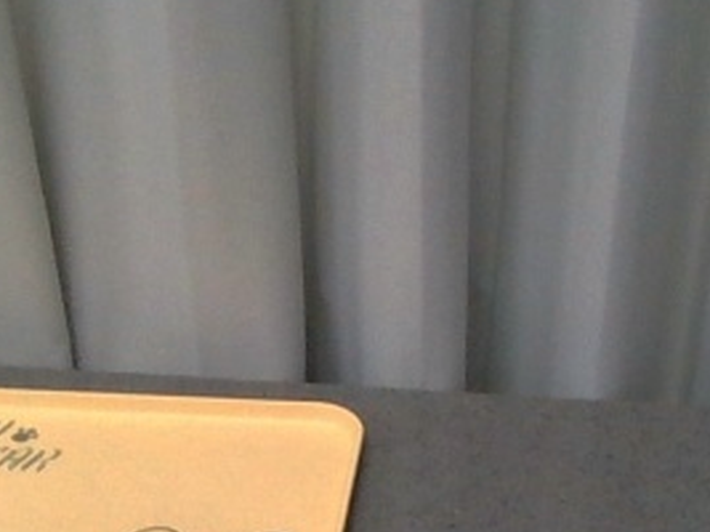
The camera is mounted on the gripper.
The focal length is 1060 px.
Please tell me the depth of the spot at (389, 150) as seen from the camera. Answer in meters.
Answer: I'd say 0.67 meters.
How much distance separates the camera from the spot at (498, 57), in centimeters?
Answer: Estimated at 67 centimeters.
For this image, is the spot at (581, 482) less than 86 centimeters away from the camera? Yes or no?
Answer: Yes
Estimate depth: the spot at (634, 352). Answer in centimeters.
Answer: Roughly 72 centimeters.
